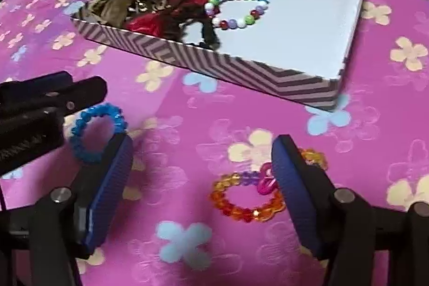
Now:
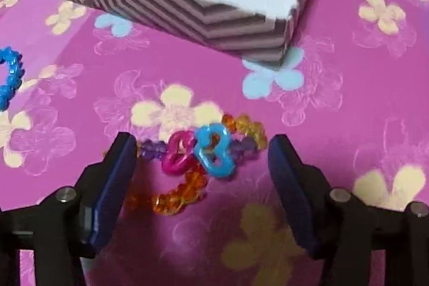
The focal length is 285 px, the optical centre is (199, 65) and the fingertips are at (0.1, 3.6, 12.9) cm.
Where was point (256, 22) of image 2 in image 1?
[315, 82]
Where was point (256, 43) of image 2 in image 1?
[315, 95]
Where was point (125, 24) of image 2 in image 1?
[211, 81]
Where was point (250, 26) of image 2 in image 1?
[311, 84]
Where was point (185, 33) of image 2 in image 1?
[261, 88]
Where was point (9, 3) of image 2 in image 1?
[92, 60]
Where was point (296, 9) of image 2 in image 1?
[343, 69]
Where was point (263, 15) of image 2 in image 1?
[321, 77]
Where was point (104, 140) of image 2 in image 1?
[210, 175]
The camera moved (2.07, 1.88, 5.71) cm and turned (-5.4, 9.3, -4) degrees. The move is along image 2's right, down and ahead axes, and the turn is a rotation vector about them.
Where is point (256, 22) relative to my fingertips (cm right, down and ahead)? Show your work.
Match in image 1: (315, 82)
Lens distortion: small
Without the rotation = (315, 82) rotated by (5.4, -9.3, 4) degrees = (263, 61)
Parallax in y = 61 - 22 = 39 px
Pixels from centre = 61 - 65 = -4 px
Depth = (focal length × move down - pixels from centre × move ahead) / parallax = (285 × 1.88 - (-4) × 5.71) / 39 = (535.8 - (-22.84)) / 39 = 558.64 / 39 = 14.3 cm
Right of the camera = (x - centre x) × depth / focal length = (256 - 199) × 14.3 / 285 = 2.9 cm
Down from the camera = (y - centre y) × depth / focal length = (22 - 65) × 14.3 / 285 = -2.2 cm
From the fingertips = (right, down, depth) - fingertips = (2.9, -2.2, 14.3) - (0.1, 3.6, 12.9) = (2.8, -5.8, 1.4) cm
Would closing now pinch that exact spot? no
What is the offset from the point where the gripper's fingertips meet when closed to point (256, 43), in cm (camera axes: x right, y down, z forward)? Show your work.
Match in image 1: (315, 95)
Lens distortion: too large to triangulate
Estimated depth ≈ 14.6 cm
Right of the camera = (x - centre x) × depth / focal length = (256 - 199) × 14.6 / 285 = 2.9 cm
Down from the camera = (y - centre y) × depth / focal length = (43 - 65) × 14.6 / 285 = -1.1 cm
From the fingertips = (right, down, depth) - fingertips = (2.9, -1.1, 14.6) - (0.1, 3.6, 12.9) = (2.8, -4.7, 1.7) cm
Would closing now pinch that exact spot? no
